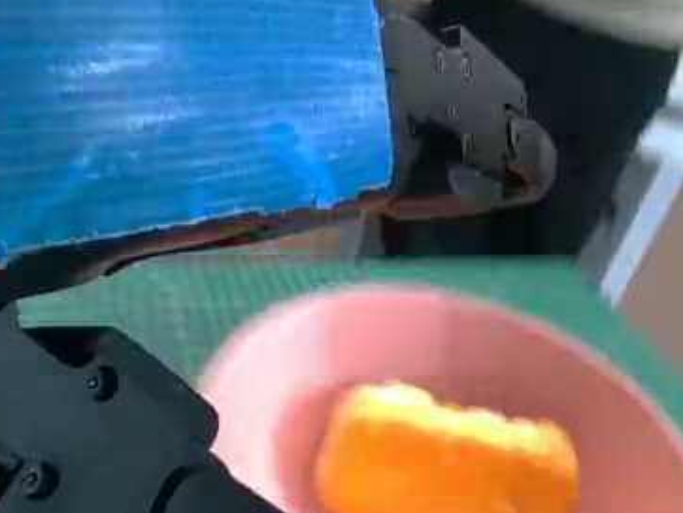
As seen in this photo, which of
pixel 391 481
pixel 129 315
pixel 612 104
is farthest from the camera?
pixel 612 104

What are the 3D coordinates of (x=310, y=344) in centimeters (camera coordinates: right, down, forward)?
(-1.3, 3.8, 31.7)

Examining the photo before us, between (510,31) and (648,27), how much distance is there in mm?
147

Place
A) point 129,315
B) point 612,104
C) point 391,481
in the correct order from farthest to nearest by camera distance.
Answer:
point 612,104 > point 129,315 > point 391,481

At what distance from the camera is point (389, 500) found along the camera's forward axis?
0.282 metres

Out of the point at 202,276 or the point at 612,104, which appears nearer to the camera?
the point at 202,276

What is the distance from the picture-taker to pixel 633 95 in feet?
2.731

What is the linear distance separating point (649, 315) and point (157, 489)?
85.10 inches

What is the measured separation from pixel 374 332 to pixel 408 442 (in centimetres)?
6.9

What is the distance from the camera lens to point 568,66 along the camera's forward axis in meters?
0.818

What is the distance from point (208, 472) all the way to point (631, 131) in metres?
0.872

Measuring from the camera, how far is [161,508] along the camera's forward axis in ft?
0.281

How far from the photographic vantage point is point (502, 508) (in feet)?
0.916

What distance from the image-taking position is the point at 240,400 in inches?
10.94

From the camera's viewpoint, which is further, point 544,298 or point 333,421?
point 544,298

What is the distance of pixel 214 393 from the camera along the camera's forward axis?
0.259m

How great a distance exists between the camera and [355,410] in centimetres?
28.7

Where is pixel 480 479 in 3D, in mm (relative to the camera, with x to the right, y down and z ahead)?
(54, 87, 279)

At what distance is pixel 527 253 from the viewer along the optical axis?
94.5 cm

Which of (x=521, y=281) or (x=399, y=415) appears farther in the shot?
(x=521, y=281)

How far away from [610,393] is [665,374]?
7.76 inches

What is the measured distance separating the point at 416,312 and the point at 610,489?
0.116m

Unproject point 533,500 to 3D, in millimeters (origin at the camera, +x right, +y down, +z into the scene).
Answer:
(75, 96, 280)
